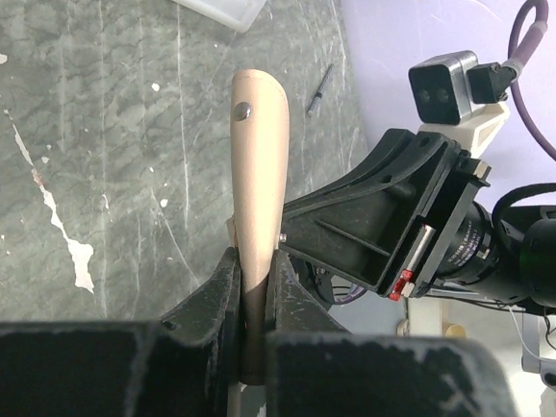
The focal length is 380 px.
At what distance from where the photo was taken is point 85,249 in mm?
251

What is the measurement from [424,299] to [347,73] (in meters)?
0.539

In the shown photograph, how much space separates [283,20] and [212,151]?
0.237 m

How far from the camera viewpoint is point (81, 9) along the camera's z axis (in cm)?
25.6

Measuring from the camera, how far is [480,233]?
0.238m

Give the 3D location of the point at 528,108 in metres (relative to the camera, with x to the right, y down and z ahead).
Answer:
(0.426, -0.171, 0.636)

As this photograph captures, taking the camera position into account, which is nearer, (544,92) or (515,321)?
(544,92)

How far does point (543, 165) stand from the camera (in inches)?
25.83

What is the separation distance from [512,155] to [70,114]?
0.706m

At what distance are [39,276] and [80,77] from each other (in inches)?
5.24

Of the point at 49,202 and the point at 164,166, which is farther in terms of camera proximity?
the point at 164,166

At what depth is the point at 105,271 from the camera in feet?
0.861

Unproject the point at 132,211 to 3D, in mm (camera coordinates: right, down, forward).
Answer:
(-110, 3, 283)

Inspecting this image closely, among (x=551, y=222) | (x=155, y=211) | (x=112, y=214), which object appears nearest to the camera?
(x=551, y=222)

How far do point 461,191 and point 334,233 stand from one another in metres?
0.076

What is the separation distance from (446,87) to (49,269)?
27.1 centimetres

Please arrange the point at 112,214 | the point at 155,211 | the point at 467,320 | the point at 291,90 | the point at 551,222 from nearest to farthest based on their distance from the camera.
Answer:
the point at 551,222
the point at 112,214
the point at 155,211
the point at 291,90
the point at 467,320

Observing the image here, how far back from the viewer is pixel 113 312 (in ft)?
0.275

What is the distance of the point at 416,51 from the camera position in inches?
26.93

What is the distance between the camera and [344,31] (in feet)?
2.206

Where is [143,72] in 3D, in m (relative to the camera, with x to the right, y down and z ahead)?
(-0.106, -0.108, 0.297)

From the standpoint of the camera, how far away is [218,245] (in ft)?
1.191

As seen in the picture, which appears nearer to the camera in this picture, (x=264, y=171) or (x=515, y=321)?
(x=264, y=171)
